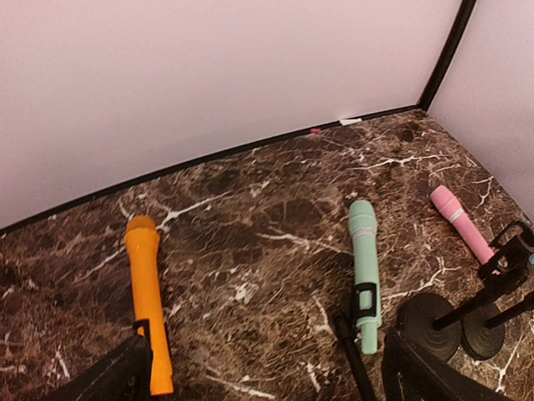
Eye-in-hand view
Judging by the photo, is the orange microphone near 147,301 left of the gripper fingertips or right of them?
left
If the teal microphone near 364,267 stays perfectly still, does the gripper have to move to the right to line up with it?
yep
